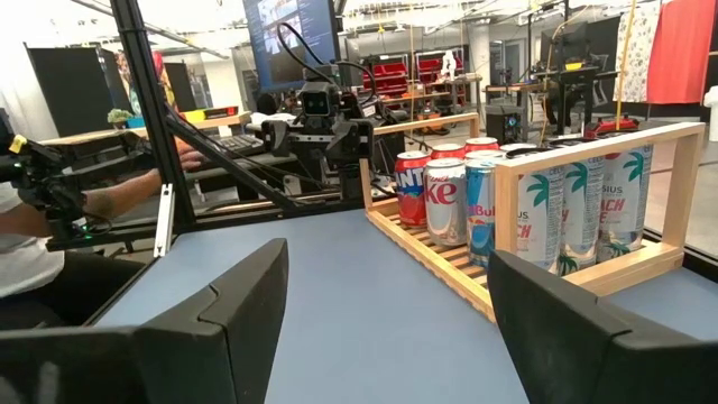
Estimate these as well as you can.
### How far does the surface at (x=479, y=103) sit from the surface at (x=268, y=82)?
3.84 m

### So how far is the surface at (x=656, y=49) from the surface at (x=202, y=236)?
6.48 m

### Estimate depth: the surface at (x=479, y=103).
4.79 m

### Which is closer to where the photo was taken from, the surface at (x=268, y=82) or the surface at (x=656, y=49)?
The surface at (x=268, y=82)

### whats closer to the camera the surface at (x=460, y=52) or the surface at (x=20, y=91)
The surface at (x=20, y=91)

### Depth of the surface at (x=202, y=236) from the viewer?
0.71 m

